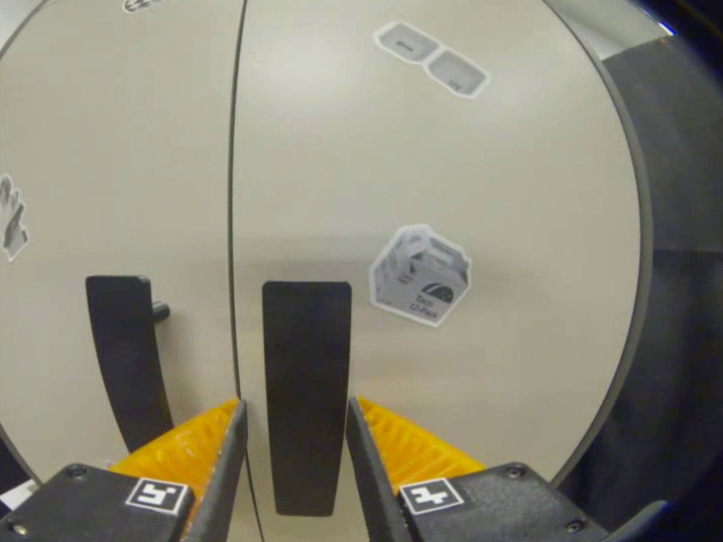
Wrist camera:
further back: the point at (408, 119) or the point at (231, 425): point at (408, 119)
range to the point at (361, 62) (cm): 13.1
depth reading for the point at (202, 330) (cm): 13.2
